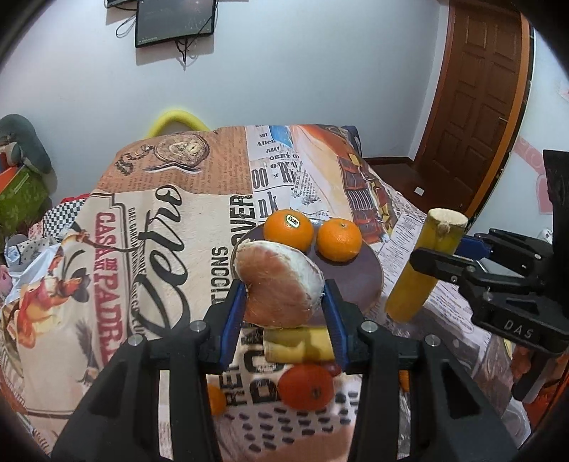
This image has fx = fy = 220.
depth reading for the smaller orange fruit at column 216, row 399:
5 inches
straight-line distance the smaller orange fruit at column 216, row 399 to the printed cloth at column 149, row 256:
8 inches
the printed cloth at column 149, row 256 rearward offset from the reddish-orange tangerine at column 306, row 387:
4 inches
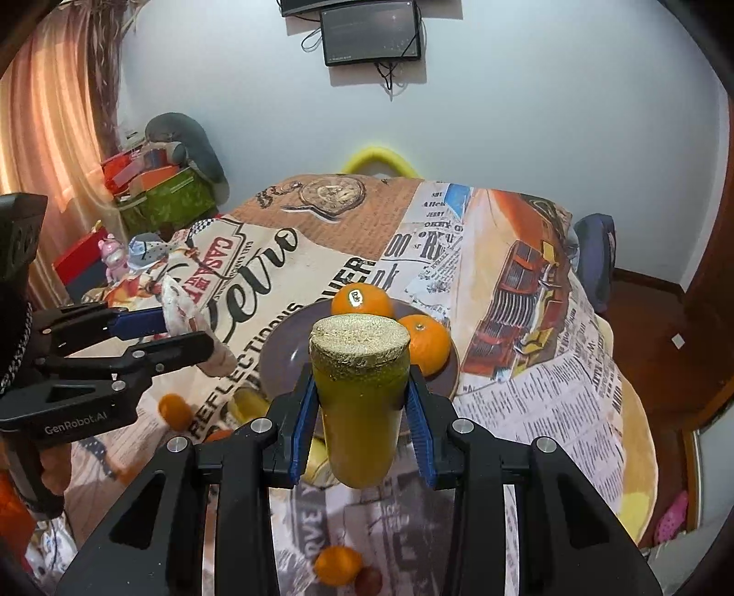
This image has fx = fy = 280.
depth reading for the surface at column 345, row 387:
4 inches
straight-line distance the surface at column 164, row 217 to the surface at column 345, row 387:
61 inches
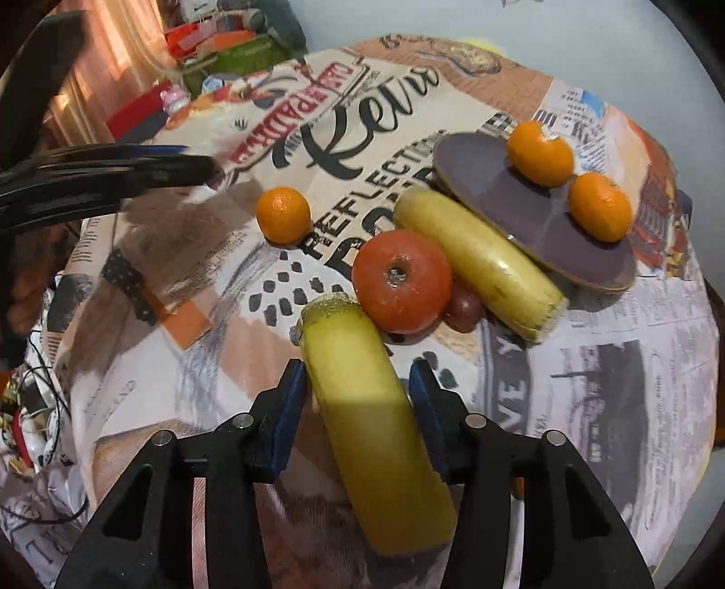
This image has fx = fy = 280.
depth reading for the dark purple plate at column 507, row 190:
8 inches
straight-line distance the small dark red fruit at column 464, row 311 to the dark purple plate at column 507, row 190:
5 inches
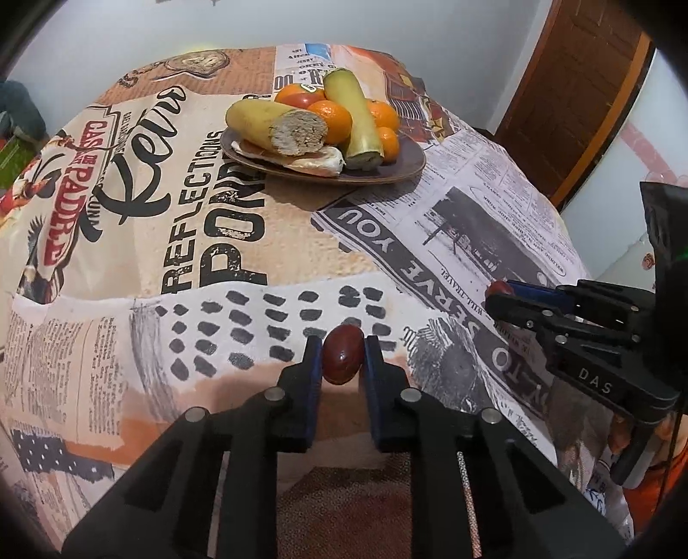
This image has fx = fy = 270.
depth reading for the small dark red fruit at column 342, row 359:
4 inches
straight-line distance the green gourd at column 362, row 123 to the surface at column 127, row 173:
9 inches
